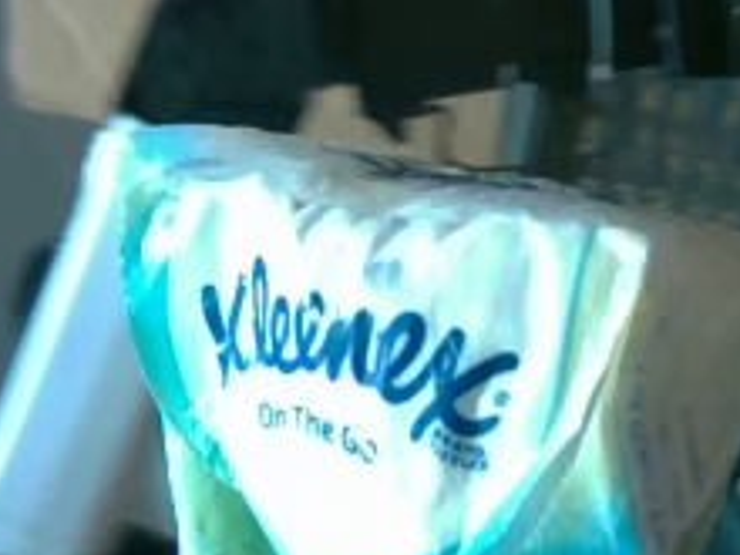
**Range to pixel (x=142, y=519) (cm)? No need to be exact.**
About 45 centimeters.

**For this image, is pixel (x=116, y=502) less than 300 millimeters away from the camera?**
No.

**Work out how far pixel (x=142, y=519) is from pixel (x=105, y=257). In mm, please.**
About 111 millimeters.

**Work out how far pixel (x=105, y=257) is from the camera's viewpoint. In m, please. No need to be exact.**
About 0.42 meters.

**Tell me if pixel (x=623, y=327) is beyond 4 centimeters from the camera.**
Yes.

